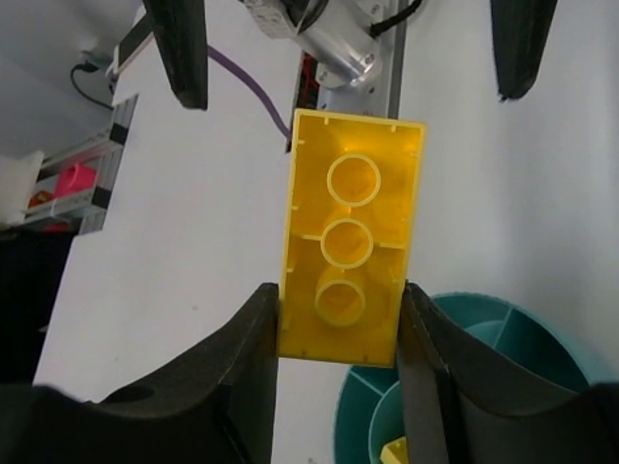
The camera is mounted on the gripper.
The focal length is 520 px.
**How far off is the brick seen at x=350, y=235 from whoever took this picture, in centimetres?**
About 12.9 cm

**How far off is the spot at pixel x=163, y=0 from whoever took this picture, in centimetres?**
About 11.1 cm

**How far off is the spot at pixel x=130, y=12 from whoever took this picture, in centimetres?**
About 113.6 cm

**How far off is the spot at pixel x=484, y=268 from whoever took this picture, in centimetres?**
About 36.0 cm

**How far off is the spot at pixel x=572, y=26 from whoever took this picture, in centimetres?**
About 36.8 cm

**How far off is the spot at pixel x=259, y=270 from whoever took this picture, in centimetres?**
About 52.1 cm

